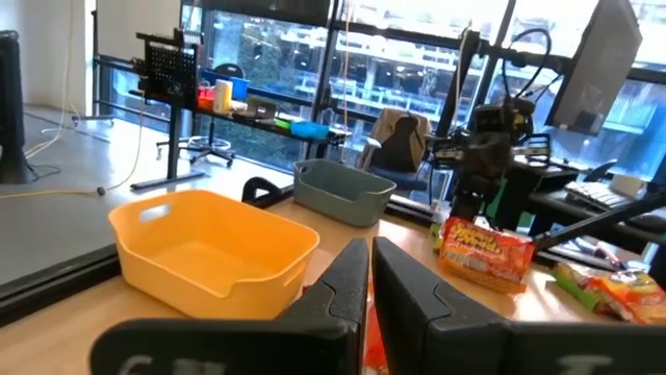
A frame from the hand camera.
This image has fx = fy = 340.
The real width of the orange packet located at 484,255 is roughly 8.6 cm.
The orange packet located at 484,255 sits 53.8 cm from the camera.
